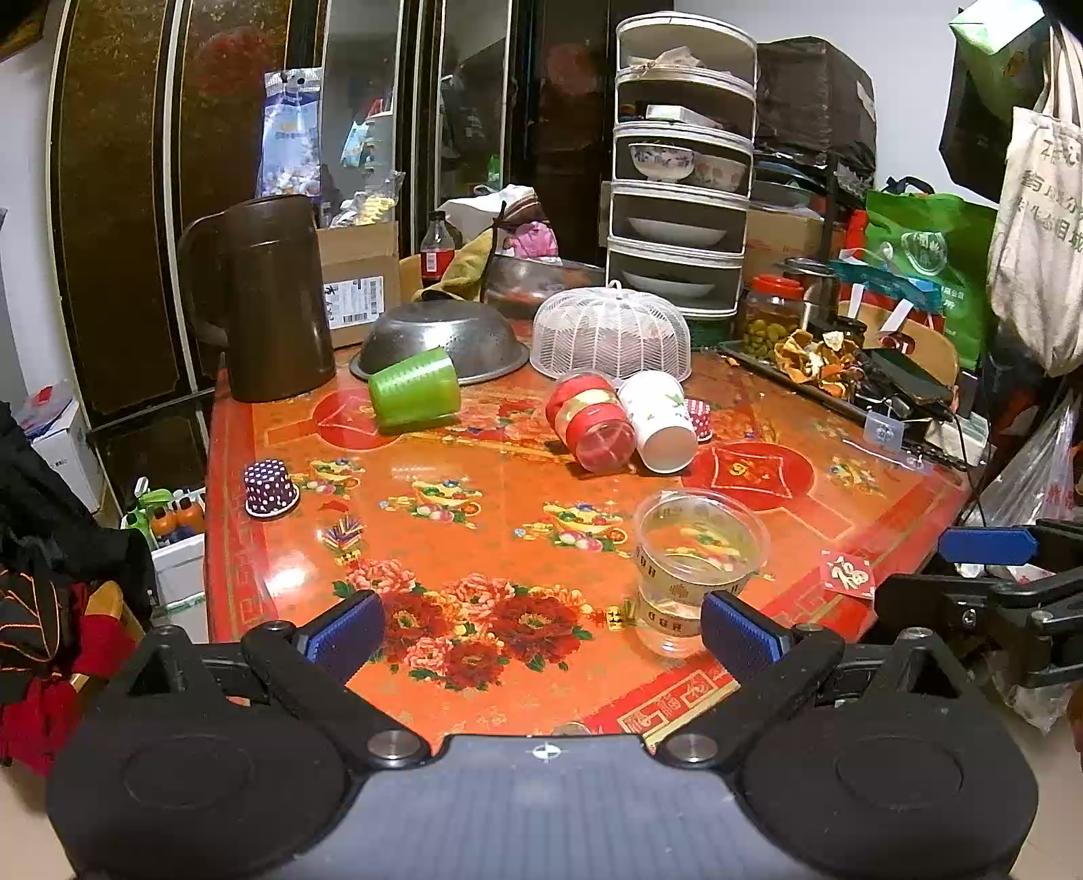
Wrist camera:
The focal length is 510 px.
If a divider were set up midway between the green cup near (415, 389) and the white paper cup near (652, 399), which compartment would the green cup near (415, 389) end up in, from the camera's view: left or right? Format: JSON
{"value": "left"}
Which direction, right or left, in the image should the white paper cup near (652, 399) be carried to place it onto the green cup near (415, 389)? Format: JSON
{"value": "left"}
